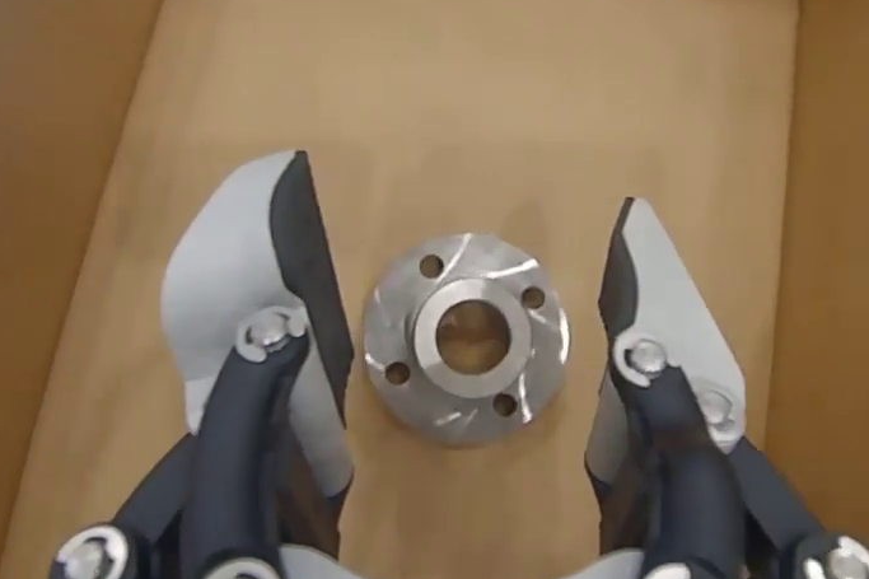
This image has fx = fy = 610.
1. How wide do my fingers need to spread to hold the round steel flange in centimeters?
roughly 5.6 cm
2. Estimate the distance from the camera to the round steel flange. (in centimeters)
Depth: 17.3 cm.
